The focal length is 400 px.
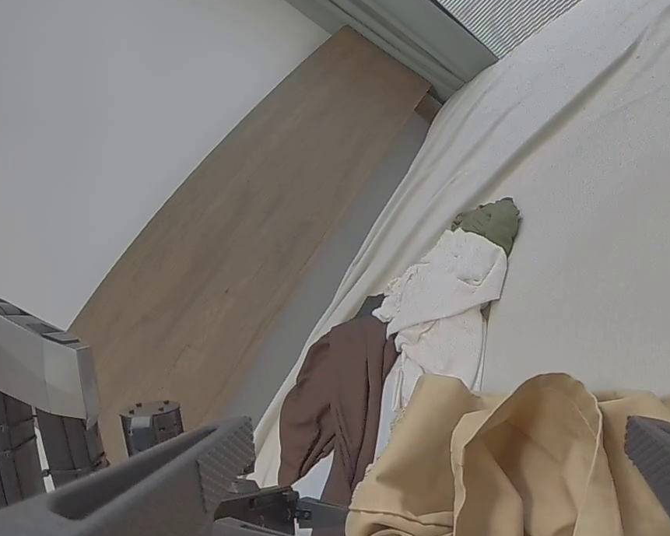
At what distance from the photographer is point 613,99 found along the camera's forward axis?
417 millimetres

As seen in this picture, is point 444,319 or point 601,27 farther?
point 601,27

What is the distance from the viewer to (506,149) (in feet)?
2.09

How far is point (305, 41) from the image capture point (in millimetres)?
1335

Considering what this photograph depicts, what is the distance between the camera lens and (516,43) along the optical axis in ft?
3.62

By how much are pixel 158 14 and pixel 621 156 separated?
1.40 metres

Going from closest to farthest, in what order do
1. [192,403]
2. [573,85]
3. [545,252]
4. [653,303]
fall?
1. [653,303]
2. [545,252]
3. [573,85]
4. [192,403]

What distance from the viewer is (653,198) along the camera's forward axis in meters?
0.28

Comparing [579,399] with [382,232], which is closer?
[579,399]

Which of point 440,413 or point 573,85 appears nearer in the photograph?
point 440,413

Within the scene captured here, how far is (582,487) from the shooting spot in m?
0.19

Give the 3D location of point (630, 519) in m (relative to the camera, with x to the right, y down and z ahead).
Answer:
(0.129, 0.125, 0.140)

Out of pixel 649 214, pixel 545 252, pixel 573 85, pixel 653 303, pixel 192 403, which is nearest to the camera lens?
pixel 653 303

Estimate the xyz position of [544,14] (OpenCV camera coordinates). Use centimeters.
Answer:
(62.0, -79.2, 98.3)

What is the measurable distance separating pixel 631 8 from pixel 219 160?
3.363 ft

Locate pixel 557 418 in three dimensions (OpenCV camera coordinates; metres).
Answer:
(0.137, 0.101, 0.226)

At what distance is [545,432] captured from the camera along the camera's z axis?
238 mm

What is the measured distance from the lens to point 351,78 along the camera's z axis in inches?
49.27

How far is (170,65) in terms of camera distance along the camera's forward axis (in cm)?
114.1

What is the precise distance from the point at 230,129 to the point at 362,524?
45.03 inches

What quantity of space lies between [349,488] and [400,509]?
223 mm

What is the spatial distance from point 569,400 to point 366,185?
3.468ft

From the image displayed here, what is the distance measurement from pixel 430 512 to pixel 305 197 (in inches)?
37.55
